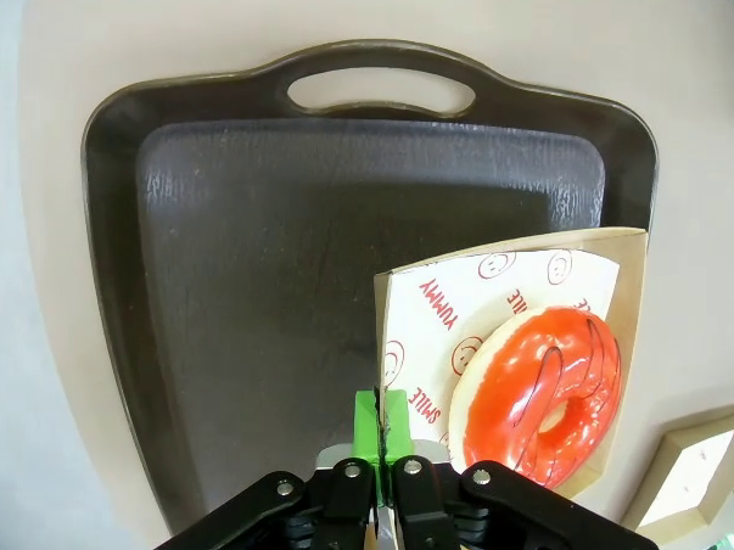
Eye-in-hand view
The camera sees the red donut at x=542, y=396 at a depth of 15.7cm.
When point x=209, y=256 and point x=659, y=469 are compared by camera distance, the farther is point x=659, y=469.
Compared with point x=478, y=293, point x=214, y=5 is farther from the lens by 2.5cm.
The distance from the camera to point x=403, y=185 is 21.6cm.
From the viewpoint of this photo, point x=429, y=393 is 16.7cm away.
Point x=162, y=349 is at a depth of 23.9cm.
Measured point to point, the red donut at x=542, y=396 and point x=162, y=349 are 20.6cm apart.
